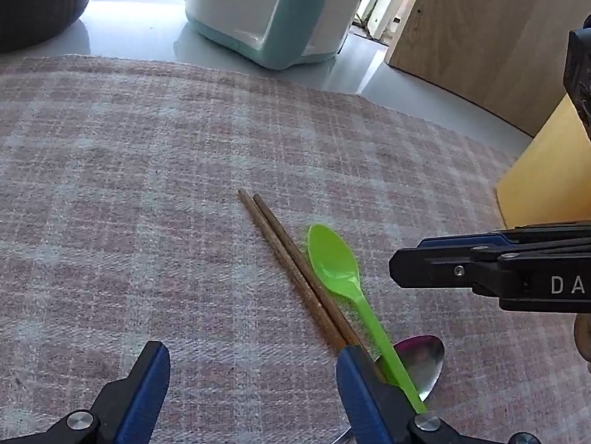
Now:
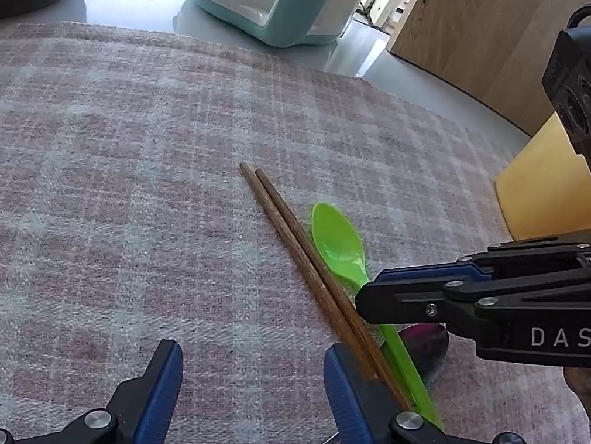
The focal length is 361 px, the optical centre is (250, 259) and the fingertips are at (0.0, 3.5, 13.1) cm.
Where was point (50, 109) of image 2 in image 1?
[58, 143]
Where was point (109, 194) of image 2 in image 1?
[116, 225]
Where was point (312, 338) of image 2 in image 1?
[309, 354]
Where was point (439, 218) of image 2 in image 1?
[437, 231]
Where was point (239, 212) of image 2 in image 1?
[238, 237]
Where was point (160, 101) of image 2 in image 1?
[161, 132]
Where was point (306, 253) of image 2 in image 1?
[302, 274]
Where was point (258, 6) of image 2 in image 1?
[253, 29]
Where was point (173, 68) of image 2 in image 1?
[173, 97]
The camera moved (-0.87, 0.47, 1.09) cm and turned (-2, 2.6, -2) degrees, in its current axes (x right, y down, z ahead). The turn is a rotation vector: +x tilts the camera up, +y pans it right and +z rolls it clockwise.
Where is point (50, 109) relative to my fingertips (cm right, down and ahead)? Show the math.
Same point in image 1: (58, 143)
Lens distortion: too large to triangulate
Depth ≈ 16.9 cm
Right of the camera ≈ -11.3 cm
Down from the camera ≈ -8.5 cm
Offset = (right, down, depth) − fingertips = (-11.3, -8.5, 16.9) − (0.0, 3.5, 13.1) = (-11.3, -12.0, 3.8) cm
Between the fingers? no
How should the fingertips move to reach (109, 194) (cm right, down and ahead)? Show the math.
Same point in image 1: (116, 225)
Lens distortion: too large to triangulate
Depth ≈ 15.6 cm
Right of the camera ≈ -6.5 cm
Down from the camera ≈ -3.0 cm
Offset = (right, down, depth) − fingertips = (-6.5, -3.0, 15.6) − (0.0, 3.5, 13.1) = (-6.5, -6.5, 2.5) cm
Between the fingers? no
